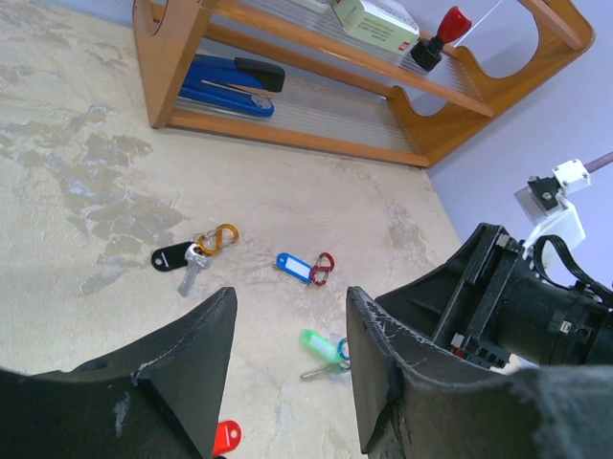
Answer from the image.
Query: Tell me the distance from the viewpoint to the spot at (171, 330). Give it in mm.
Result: 96 mm
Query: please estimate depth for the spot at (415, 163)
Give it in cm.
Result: 66.2 cm
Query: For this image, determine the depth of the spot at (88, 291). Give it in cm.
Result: 29.2 cm
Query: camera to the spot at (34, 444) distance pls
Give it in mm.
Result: 43 mm
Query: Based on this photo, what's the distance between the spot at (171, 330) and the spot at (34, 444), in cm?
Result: 5.3 cm
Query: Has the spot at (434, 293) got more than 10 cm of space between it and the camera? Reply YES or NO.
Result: YES
